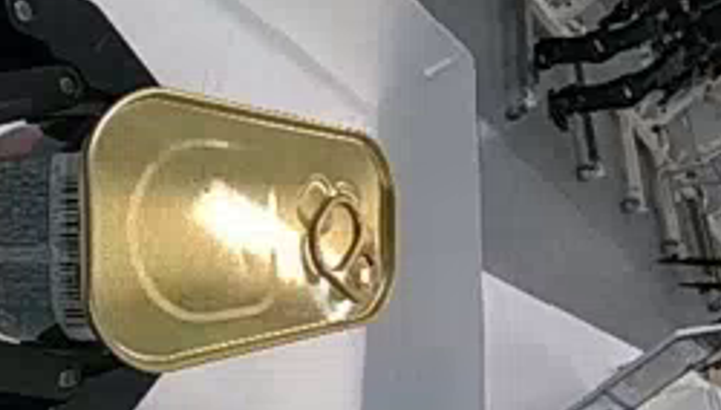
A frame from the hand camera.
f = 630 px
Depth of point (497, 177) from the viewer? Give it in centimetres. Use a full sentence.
From where the picture was taken, point (497, 177) is about 251.3 cm away.
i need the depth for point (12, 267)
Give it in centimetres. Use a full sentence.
Point (12, 267) sits 13.2 cm from the camera.
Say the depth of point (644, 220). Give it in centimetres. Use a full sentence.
Point (644, 220) sits 375.2 cm from the camera.
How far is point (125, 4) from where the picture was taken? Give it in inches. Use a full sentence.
Along the camera's viewing axis, point (125, 4) is 13.1 in out.
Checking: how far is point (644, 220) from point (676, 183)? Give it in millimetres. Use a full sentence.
A string stretched from point (644, 220) to point (676, 183) would measure 573 mm.
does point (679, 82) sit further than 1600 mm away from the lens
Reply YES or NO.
YES
